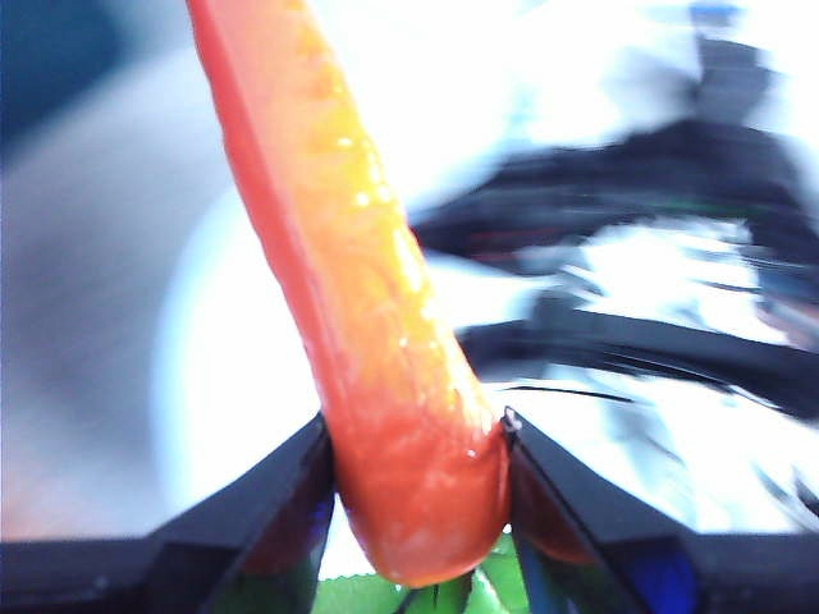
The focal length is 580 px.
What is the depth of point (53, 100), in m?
0.34
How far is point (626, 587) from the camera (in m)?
0.07
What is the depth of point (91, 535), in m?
0.30
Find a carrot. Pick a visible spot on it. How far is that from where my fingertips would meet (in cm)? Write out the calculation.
Where the fingertips would meet: at (418, 425), depth: about 13.3 cm
Carrot: at (346, 294), depth: about 11.4 cm
Ahead = object depth - fingertip depth = 11.4 - 13.3 = -1.9 cm
Right of the fingertips: about -1.4 cm
Down from the fingertips: about -2.9 cm
Total distance = sqrt(ahead^2 + right^2 + down^2) = sqrt((-1.9)^2 + (-1.4)^2 + (-2.9)^2) = 3.7 cm
